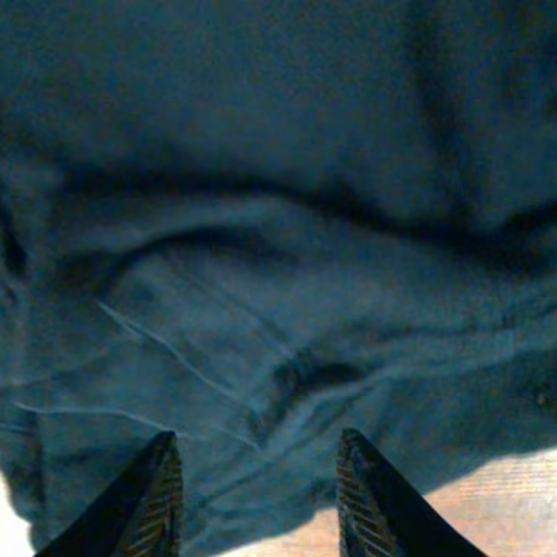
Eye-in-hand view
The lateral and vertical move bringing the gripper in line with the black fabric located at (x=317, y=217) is 1 inch right and 1 inch up.
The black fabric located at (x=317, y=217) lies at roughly 6 inches from the camera.
